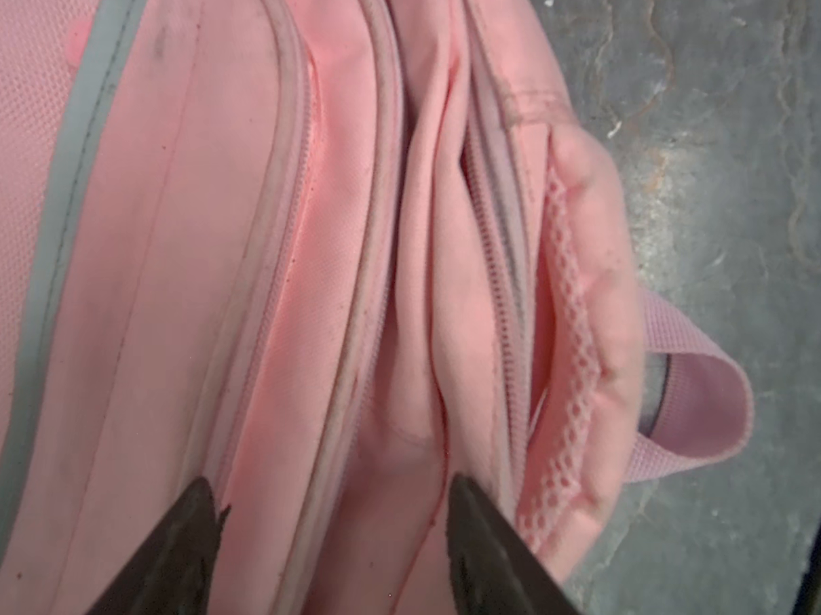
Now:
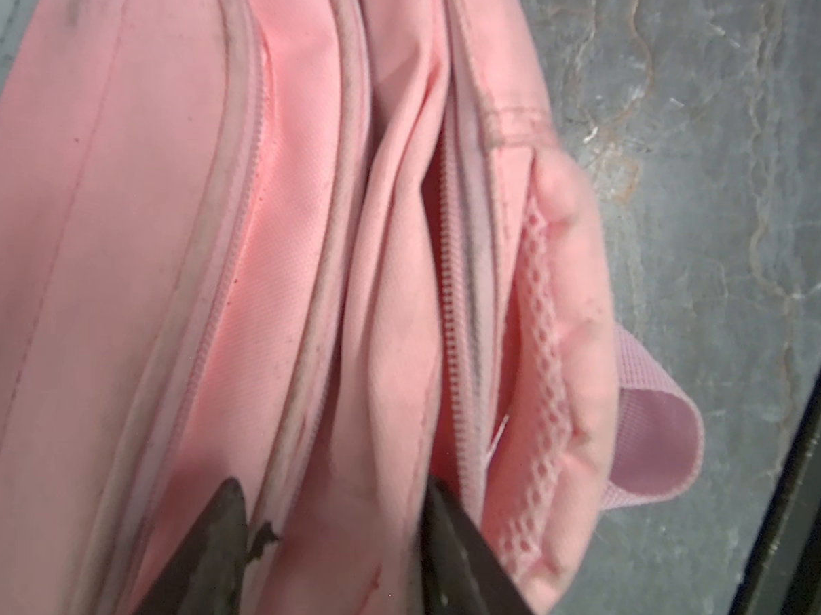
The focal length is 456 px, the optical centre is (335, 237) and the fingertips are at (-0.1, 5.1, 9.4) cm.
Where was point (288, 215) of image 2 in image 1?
[335, 199]
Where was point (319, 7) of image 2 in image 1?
[355, 21]
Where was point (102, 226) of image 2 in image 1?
[184, 213]
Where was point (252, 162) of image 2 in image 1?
[303, 153]
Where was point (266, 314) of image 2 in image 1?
[320, 286]
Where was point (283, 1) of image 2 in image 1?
[325, 21]
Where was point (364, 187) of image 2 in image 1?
[403, 169]
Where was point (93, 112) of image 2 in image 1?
[175, 123]
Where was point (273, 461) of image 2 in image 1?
[331, 412]
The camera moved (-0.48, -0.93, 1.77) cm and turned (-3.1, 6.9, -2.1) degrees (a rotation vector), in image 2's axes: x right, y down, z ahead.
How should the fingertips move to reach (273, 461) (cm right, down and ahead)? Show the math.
Same point in image 1: (331, 412)
Lens distortion: small
With the camera's turn undone = (331, 412) rotated by (3.1, -6.9, 2.1) degrees = (270, 384)
Parallax in y = 384 - 461 = -77 px
Pixels from centre = 384 - 237 = 147 px
Depth = (focal length * move down - pixels from centre * move ahead) / parallax = (456 * (-0.93) - 147 * 1.77) / (-77) = (-424.08 - 260.19) / (-77) = -684.27 / (-77) = 8.9 cm
Right of the camera ~ -1.2 cm
Down from the camera ~ 4.1 cm
Offset = (right, down, depth) - fingertips = (-1.2, 4.1, 8.9) - (-0.1, 5.1, 9.4) = (-1.1, -1.0, -0.5) cm
Between the fingers? maybe
